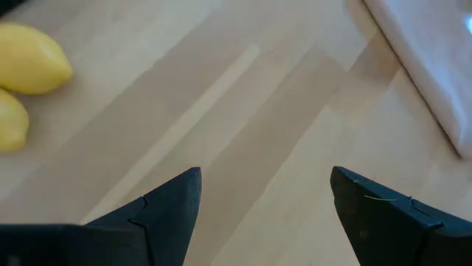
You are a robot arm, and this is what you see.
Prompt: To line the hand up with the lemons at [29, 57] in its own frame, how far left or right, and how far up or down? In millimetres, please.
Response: left: 139mm, up: 51mm

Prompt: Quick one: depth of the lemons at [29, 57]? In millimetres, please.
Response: around 146mm

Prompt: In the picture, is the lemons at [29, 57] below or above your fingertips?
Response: above

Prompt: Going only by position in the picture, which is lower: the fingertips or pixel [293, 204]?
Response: pixel [293, 204]

